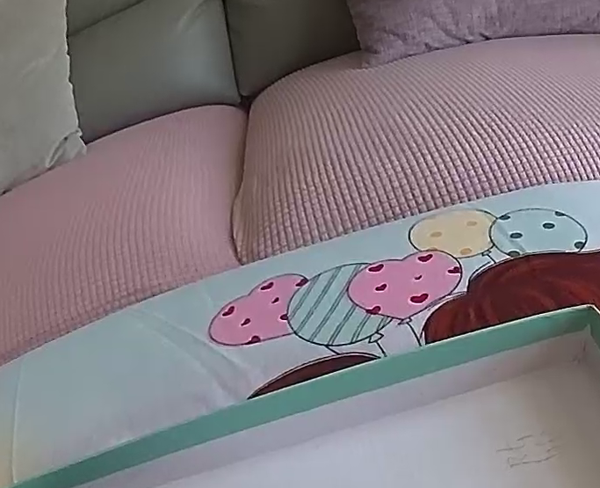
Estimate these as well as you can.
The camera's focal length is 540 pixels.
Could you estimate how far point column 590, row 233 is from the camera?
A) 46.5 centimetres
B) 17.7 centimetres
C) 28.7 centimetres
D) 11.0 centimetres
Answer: C
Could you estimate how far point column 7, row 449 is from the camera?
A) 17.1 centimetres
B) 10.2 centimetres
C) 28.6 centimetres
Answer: C
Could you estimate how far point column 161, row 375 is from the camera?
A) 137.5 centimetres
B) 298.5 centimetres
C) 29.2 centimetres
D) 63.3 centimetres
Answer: C
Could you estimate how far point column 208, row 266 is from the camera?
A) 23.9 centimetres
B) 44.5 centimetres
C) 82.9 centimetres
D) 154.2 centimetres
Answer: B
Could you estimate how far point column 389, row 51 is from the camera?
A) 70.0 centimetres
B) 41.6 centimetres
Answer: A
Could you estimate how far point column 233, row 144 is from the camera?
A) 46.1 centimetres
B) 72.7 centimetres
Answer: B
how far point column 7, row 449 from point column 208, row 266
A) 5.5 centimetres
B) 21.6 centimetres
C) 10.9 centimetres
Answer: B
